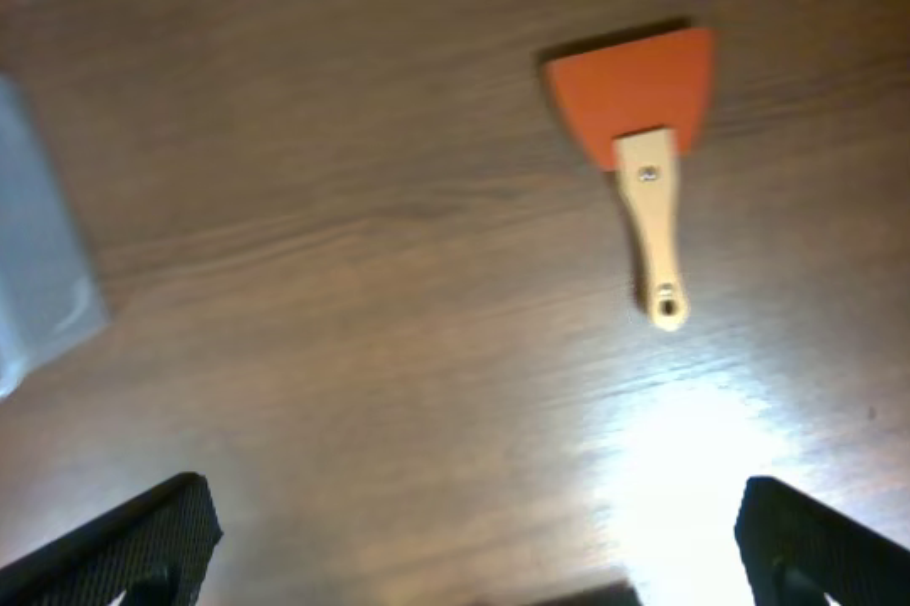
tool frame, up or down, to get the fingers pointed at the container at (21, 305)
down

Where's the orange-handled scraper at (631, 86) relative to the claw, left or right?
right

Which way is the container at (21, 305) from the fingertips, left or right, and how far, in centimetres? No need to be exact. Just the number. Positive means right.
-23

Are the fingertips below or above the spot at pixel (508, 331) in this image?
below

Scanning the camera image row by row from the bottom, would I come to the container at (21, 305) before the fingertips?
no

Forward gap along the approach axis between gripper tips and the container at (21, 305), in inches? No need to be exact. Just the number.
7

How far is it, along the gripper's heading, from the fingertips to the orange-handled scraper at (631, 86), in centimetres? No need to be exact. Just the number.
28

